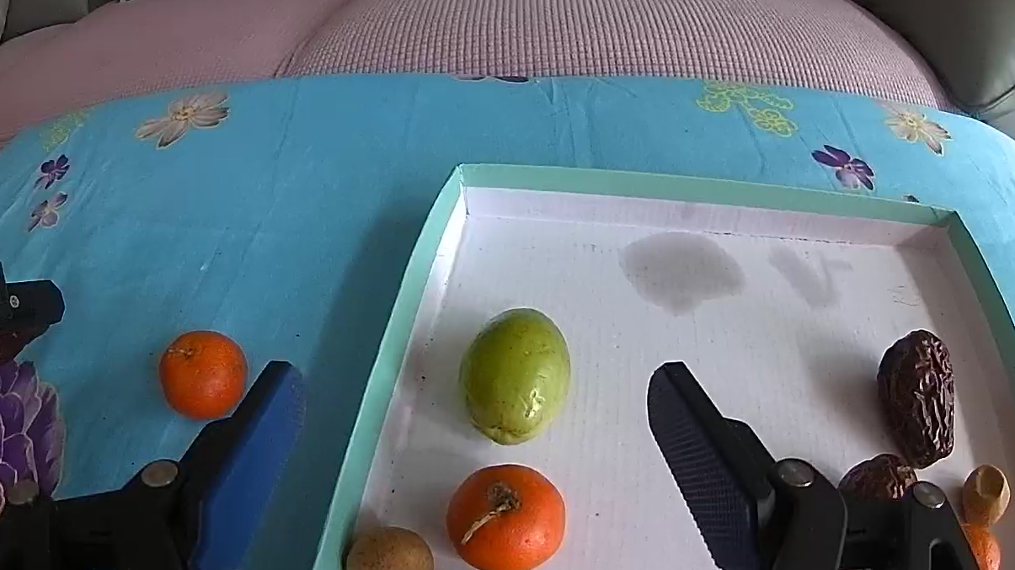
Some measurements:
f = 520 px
Q: If the image were wrongly displayed as its mirror image, which way would one look from the pale green fruit near x=515, y=368 to find the smaller orange fruit near x=201, y=368, left or right?
A: right
Q: When the smaller orange fruit near x=201, y=368 is pulled away from the pale green fruit near x=515, y=368, which side of the smaller orange fruit near x=201, y=368 goes first, left or right?
A: left
Q: Counting pixel rows from the top of the image, which of the pale green fruit near x=515, y=368 or the tangerine near x=505, y=516 has the lower row index?
A: the pale green fruit
